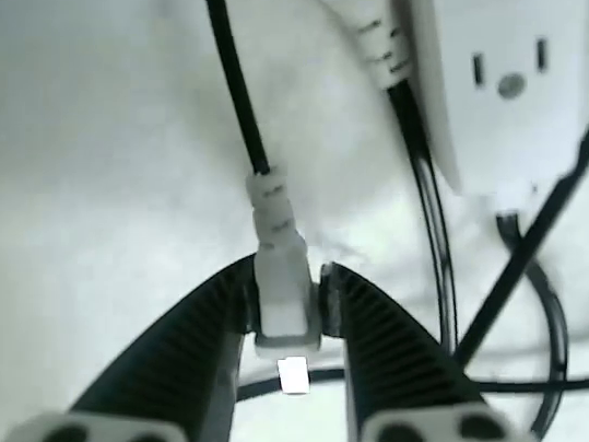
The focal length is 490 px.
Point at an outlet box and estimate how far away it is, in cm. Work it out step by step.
Position in the image: (499, 14)
Endpoints: (420, 76), (583, 67)
Span in the image = √((583 - 420)² + (76 - 67)²) = 163 px
Physical span ≈ 3.1 cm
Depth = focal length × physical span / span in the image = 490 × 3.1 / 163 = 9.3 cm
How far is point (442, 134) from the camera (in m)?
0.105
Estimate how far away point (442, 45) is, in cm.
9.5
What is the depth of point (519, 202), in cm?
11.3
